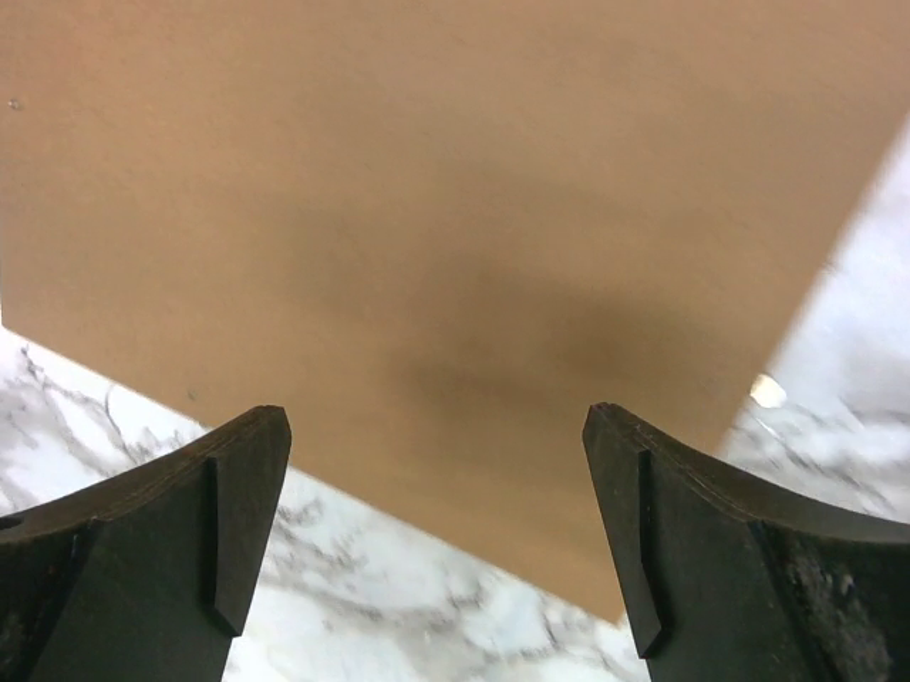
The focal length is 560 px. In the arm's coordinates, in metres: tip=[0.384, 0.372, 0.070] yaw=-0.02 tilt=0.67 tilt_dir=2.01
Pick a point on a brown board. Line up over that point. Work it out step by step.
Brown board: pixel (434, 226)
Going straight down, the gripper lands at: (486, 365)
Gap right in the picture ≈ -0.017 m
Gap up in the picture ≈ 0.047 m
Picture right, in the arm's axes = (cos(yaw), sin(yaw)) = (cos(-0.02), sin(-0.02)) = (1.000, -0.020)
Picture up, in the arm's axes = (-sin(yaw), cos(yaw)) = (0.020, 1.000)
Move = gap right × picture right + gap up × picture up = -0.017 × (1.000, -0.020) + 0.047 × (0.020, 1.000) = (-0.016, 0.047) m
Target = tip + move = (0.384, 0.372) + (-0.016, 0.047) = (0.368, 0.419) m
Length of the move = √((-0.016)² + 0.047²) = 0.050 m
Lined up already (within 0.02 m)? 0.050 ≥ 0.02, so no
